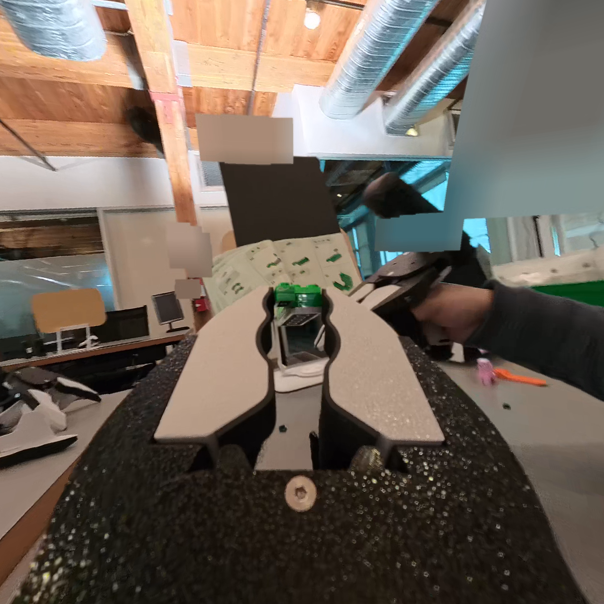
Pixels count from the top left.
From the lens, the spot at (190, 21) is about 2.4 m away.
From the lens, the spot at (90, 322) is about 1.6 m away.
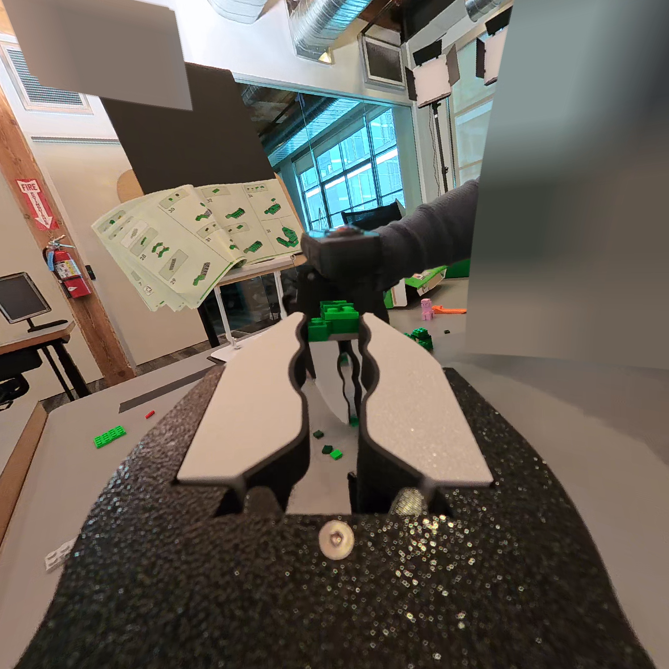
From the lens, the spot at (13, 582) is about 0.2 m away.
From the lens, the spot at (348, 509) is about 0.2 m away.
